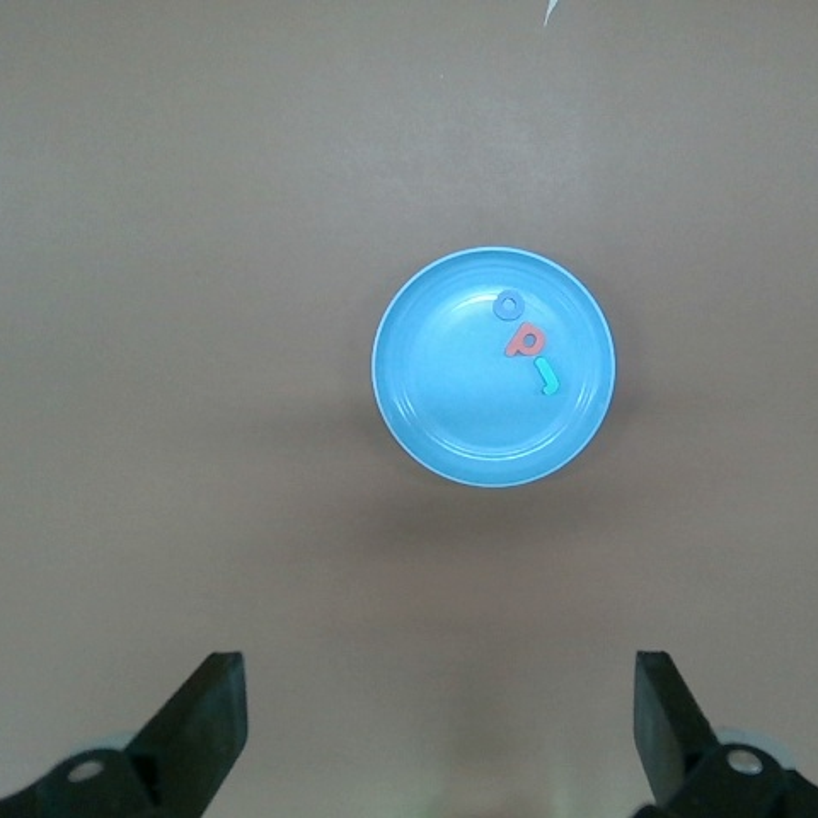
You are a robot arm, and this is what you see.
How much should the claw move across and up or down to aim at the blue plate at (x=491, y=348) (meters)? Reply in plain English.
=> Needs 0.016 m to the right and 0.084 m up to point at the blue plate.
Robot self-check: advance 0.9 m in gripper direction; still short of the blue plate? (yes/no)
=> no
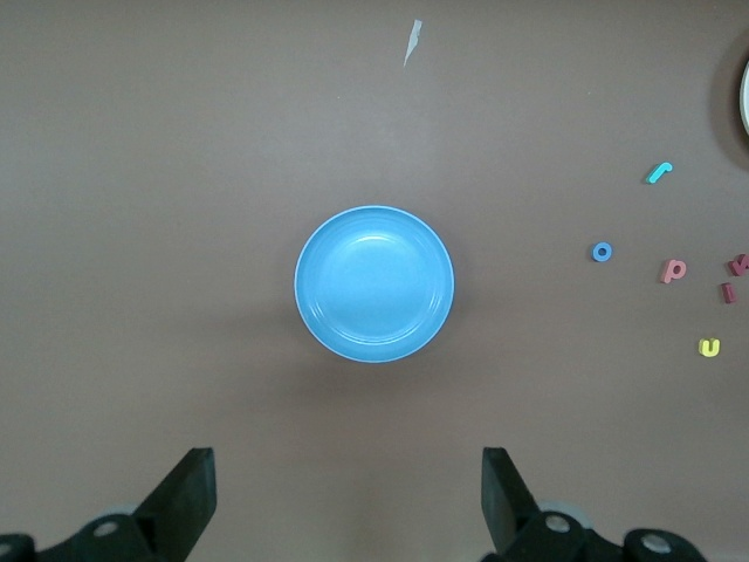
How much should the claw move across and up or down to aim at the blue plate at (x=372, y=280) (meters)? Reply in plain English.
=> Needs 0.003 m to the right and 0.033 m up to point at the blue plate.
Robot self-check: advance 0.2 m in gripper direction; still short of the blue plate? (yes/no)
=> yes
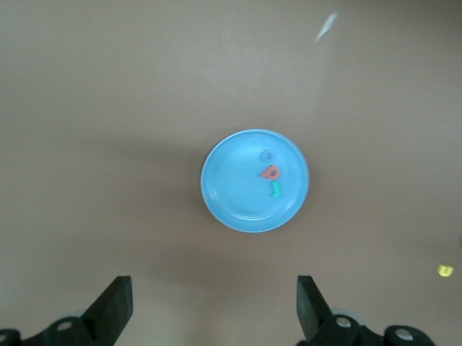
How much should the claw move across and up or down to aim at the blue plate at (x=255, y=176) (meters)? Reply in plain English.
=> Needs 0.053 m to the right and 0.029 m up to point at the blue plate.
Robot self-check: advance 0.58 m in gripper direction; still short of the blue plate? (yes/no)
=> no
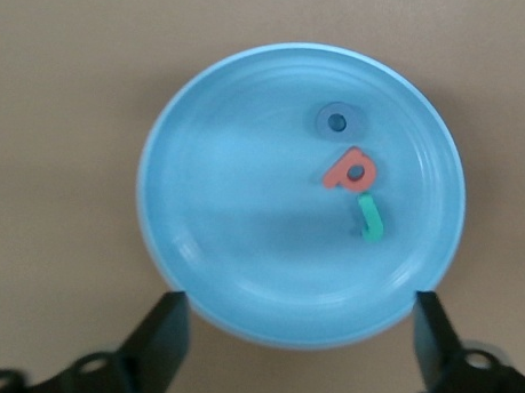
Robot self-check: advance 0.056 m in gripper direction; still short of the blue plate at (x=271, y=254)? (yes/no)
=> yes
